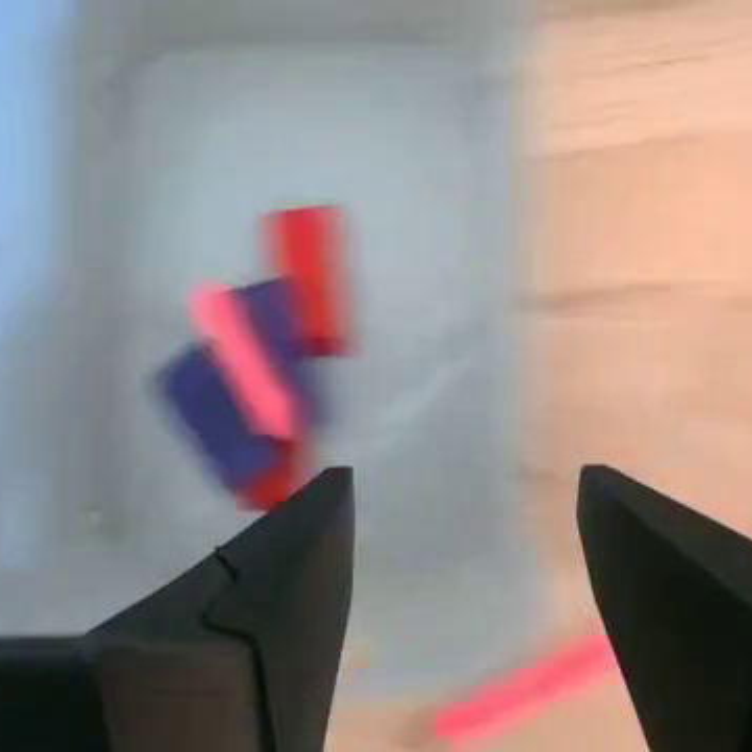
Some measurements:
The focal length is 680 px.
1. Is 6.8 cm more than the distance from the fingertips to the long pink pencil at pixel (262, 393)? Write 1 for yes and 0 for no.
0
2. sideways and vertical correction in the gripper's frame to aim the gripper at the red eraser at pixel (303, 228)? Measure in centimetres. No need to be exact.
4 cm left; 3 cm up
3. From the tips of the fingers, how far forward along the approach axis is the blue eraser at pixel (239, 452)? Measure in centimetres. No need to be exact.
About 10 cm
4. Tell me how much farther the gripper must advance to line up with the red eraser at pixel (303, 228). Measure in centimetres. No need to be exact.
About 13 cm
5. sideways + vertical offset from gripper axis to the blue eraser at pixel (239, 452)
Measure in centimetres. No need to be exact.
6 cm left; 4 cm down
